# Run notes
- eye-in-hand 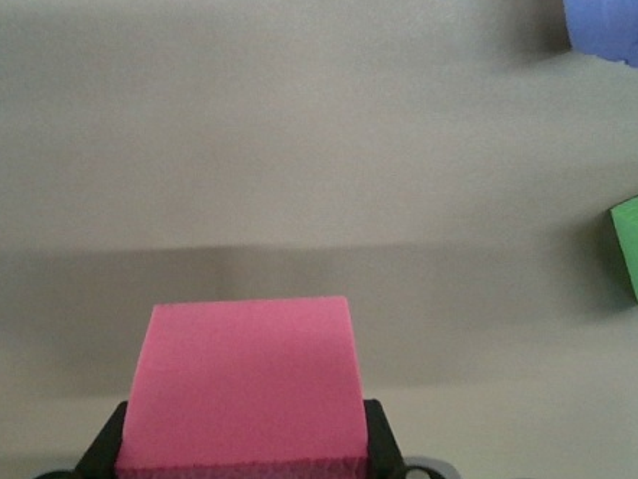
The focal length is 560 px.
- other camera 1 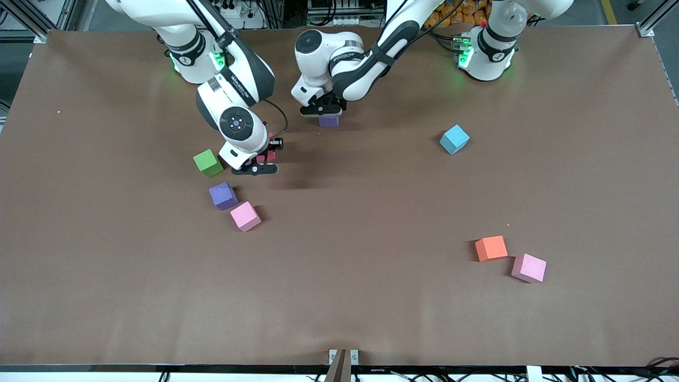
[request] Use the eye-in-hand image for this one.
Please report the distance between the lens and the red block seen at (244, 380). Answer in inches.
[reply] 5.6 in.
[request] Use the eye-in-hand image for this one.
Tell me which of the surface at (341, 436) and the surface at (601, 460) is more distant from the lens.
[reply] The surface at (601, 460).
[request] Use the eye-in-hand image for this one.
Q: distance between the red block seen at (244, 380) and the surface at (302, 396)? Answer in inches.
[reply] 0.6 in.
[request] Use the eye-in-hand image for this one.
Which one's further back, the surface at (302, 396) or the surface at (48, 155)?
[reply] The surface at (48, 155).
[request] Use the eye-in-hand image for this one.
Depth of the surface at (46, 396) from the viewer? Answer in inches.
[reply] 10.0 in.
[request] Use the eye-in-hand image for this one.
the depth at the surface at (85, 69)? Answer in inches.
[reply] 7.5 in.
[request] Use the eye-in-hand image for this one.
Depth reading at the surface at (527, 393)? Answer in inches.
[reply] 11.3 in.
